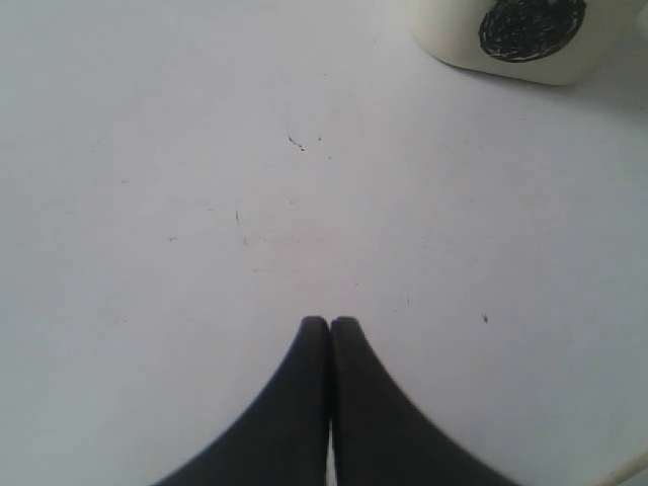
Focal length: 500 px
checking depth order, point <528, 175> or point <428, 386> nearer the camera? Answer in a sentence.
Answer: Looking at point <528, 175> and point <428, 386>, what sits nearer the lens is point <428, 386>.
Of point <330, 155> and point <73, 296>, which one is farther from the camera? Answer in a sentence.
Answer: As for point <73, 296> and point <330, 155>, the farther away is point <330, 155>.
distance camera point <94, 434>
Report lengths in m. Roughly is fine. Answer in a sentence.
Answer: Point <94, 434> sits 0.18 m from the camera.
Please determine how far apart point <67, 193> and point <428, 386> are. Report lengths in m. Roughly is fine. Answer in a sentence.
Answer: The actual distance between point <67, 193> and point <428, 386> is close to 0.20 m.
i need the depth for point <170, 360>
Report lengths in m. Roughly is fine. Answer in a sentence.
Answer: Point <170, 360> lies at roughly 0.21 m from the camera.
